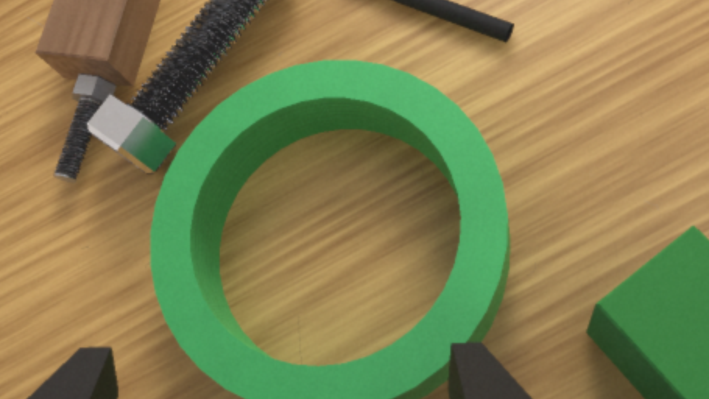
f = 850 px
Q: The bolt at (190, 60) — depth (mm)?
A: I'd estimate 264 millimeters.
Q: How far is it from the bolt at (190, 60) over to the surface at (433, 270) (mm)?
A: Roughly 100 millimeters in a straight line.
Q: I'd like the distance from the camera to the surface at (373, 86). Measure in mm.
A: Looks like 241 millimeters.
